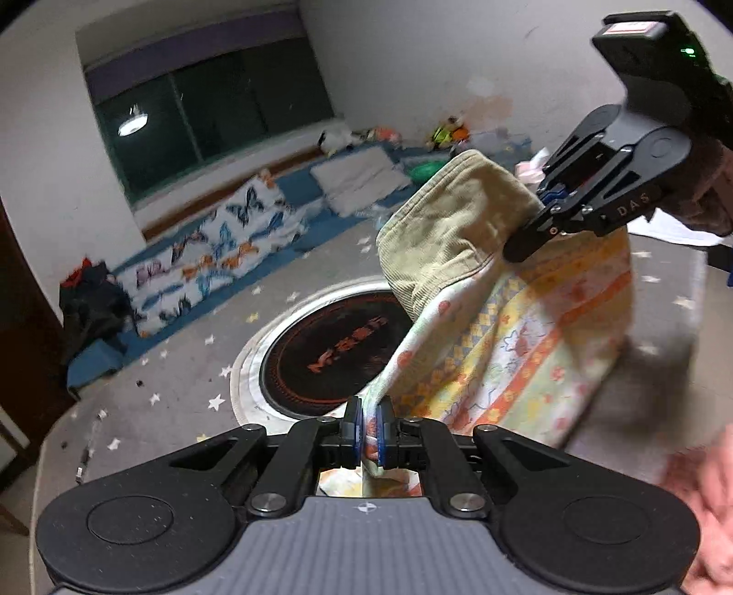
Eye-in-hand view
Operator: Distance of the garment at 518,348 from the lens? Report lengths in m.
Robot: 0.208 meters.
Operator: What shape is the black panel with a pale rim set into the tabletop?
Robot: The black panel is round.
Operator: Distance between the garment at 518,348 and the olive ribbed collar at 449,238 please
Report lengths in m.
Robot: 0.085 meters.
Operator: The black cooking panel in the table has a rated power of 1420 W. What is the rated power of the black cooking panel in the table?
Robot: Its rated power is 1420 W.
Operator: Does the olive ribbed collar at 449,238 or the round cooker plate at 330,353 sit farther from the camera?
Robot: The round cooker plate.
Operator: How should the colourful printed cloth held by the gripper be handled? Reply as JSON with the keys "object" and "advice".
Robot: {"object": "colourful printed cloth", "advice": "Hold it with a gentle but firm grip, move it slowly, and avoid pulling hard so it does not stretch or tear."}
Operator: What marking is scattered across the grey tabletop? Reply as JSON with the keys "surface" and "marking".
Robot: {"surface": "grey tabletop", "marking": "small white stars"}
